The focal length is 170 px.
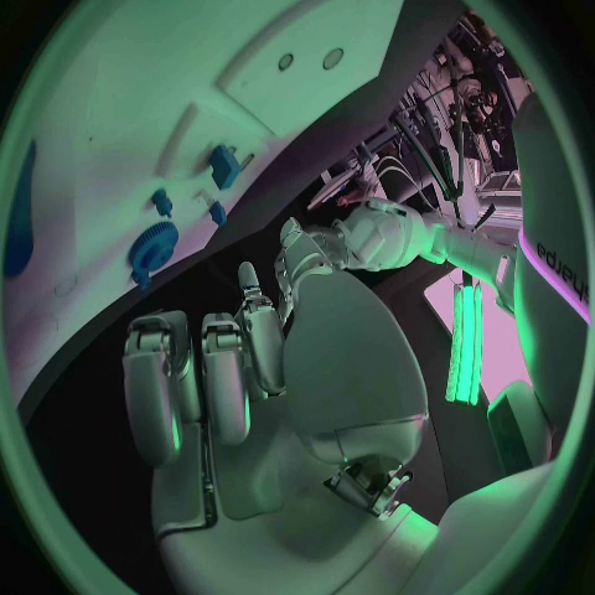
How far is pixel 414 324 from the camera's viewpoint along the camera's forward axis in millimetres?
1821

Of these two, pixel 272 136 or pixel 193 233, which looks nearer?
pixel 272 136

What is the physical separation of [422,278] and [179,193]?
301.2 cm

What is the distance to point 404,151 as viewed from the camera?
980 mm

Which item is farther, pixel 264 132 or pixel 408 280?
pixel 408 280

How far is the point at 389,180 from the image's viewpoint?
1.133m

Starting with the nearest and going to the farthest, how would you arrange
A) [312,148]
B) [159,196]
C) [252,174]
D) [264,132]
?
1. [159,196]
2. [264,132]
3. [252,174]
4. [312,148]

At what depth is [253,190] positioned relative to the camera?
0.904 ft

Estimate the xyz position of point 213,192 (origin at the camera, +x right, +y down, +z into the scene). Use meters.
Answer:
(-0.097, -0.103, 0.177)

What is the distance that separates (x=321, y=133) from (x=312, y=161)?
5.19 inches

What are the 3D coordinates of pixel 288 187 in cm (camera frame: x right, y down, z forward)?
(-1.3, -25.2, 43.9)

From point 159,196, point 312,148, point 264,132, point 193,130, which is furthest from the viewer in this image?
point 312,148

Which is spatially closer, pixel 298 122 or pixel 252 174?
pixel 298 122

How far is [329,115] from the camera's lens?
194mm

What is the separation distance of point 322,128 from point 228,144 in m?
0.195

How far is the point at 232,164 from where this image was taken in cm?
10.8

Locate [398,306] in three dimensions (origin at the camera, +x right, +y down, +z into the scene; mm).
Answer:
(1598, 109, 2234)

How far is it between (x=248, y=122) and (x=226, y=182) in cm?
4.9

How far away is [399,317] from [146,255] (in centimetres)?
257.7

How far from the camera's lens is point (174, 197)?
0.125m

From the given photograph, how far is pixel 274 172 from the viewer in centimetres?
27.5

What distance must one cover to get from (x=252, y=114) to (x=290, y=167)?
0.727 ft

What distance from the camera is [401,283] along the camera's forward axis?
252.2 centimetres
